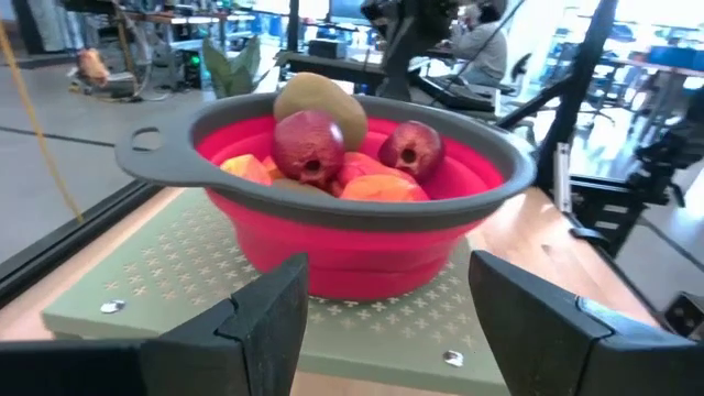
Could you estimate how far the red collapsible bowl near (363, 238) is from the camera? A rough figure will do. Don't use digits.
one hundred forty-four millimetres

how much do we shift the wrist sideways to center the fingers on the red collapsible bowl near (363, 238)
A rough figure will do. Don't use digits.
left: seven millimetres

